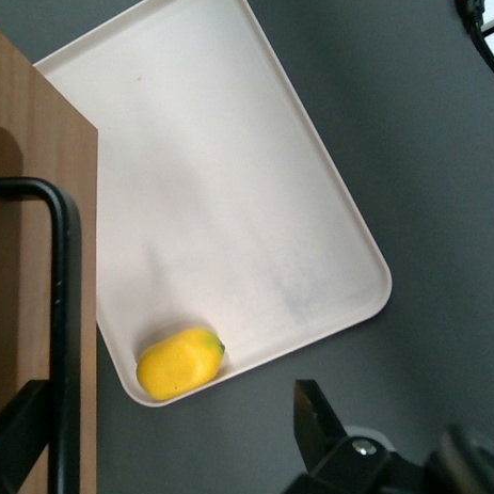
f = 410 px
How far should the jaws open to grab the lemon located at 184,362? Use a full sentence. Side to side, the width of the lemon located at 184,362 is about 48 mm.
